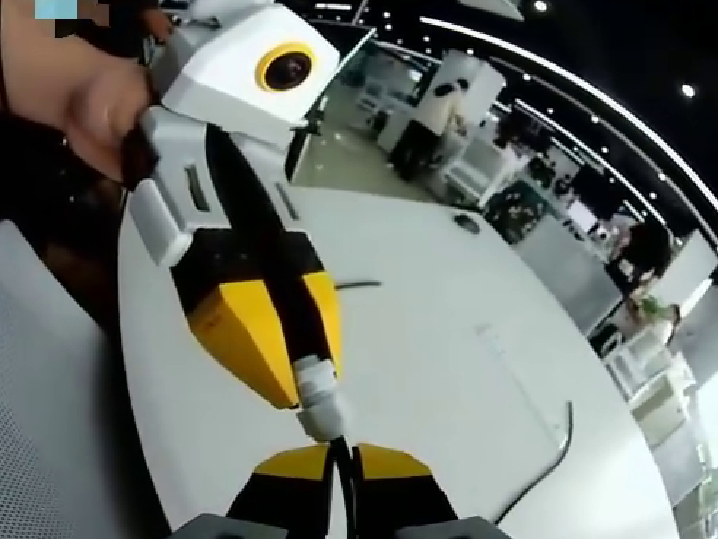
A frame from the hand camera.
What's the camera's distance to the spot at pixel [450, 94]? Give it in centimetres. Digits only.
320.0
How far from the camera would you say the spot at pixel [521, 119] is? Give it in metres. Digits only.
2.911
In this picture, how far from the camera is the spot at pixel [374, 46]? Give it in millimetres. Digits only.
4287
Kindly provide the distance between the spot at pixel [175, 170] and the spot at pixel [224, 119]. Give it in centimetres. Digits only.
4.3
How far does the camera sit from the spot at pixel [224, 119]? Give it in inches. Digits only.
4.9
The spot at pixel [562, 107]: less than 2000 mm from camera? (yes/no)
No
